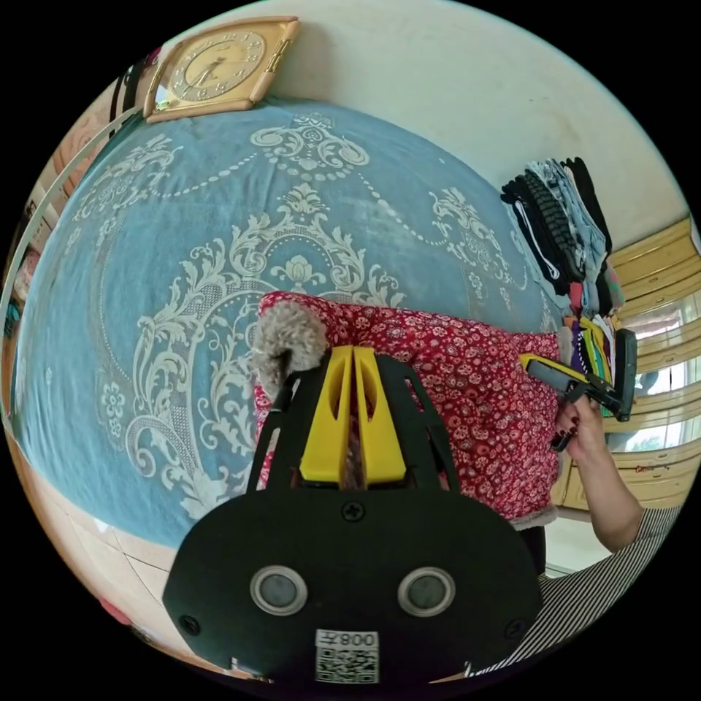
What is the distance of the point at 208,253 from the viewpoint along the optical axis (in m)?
0.21

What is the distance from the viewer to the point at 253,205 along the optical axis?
0.24 meters

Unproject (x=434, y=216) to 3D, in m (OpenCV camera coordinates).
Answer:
(0.183, -0.319, 0.382)

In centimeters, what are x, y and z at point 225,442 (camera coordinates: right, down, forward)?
(-14.2, 9.6, 19.1)

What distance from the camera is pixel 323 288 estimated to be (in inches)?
10.38

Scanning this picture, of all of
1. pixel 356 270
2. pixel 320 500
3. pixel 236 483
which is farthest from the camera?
pixel 356 270

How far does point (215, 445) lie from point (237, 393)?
0.07 m

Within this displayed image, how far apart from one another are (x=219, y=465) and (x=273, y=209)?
1.173 feet

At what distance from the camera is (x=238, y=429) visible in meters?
0.20

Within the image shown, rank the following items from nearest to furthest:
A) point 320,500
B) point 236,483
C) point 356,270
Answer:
point 320,500 < point 236,483 < point 356,270

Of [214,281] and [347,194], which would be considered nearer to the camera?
[214,281]

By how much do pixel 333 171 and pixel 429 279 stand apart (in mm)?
288

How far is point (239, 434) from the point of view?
0.20 m

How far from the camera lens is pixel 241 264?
8.99 inches

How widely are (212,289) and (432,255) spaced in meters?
0.37

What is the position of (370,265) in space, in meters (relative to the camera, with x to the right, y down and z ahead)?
(0.026, -0.140, 0.297)

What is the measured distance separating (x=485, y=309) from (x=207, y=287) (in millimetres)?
505

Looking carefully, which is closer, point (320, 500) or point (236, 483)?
point (320, 500)

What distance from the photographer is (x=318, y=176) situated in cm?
29.2

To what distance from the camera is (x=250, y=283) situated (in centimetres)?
23.0

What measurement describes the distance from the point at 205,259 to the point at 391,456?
30.2 cm

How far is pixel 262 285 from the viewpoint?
0.23 m

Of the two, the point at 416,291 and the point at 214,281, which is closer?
the point at 214,281
